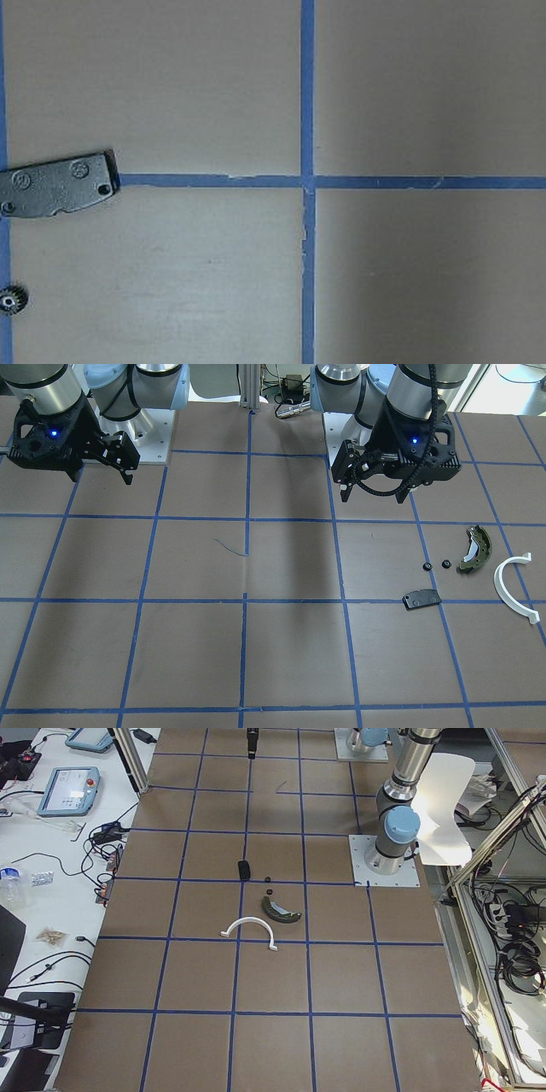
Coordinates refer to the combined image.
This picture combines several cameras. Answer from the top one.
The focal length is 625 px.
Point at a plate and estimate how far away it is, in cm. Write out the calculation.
Location: (54, 186)
Opposite edges: (52, 161), (62, 212)
Apparent span = sqrt((62 - 52)^2 + (212 - 161)^2) = 52 px
Actual span ≈ 4.0 cm
Distance = focal length * actual span / apparent span = 625 * 4.0 / 52 = 48.1 cm
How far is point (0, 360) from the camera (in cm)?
50.0
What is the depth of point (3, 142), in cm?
48.7
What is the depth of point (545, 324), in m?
0.510
